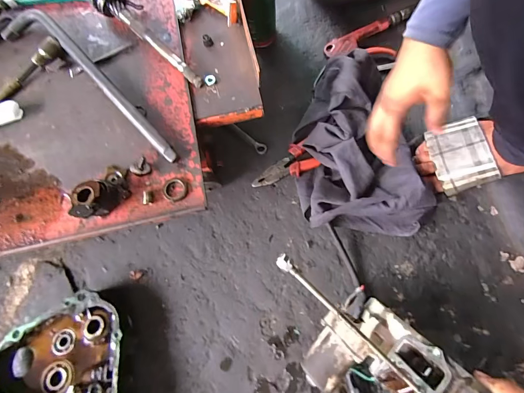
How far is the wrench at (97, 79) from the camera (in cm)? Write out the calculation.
Opposite edges: (5, 29), (178, 158)
Actual span parallel to the image plane ≈ 27.3 cm
Span in pixels = √((178 − 5)² + (158 − 29)²) = 216 px
Focal length ≈ 310 px
Depth = focal length × actual span ÷ span in pixels = 310 × 27.3 ÷ 216 = 39.2 cm
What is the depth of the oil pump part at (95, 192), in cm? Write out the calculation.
Opposite edges: (68, 213), (128, 180)
Actual span parallel to the image plane ≈ 7.4 cm
Span in pixels = √((128 − 68)² + (213 − 180)²) = 68 px
Depth = focal length × actual span ÷ span in pixels = 310 × 7.4 ÷ 68 = 33.7 cm
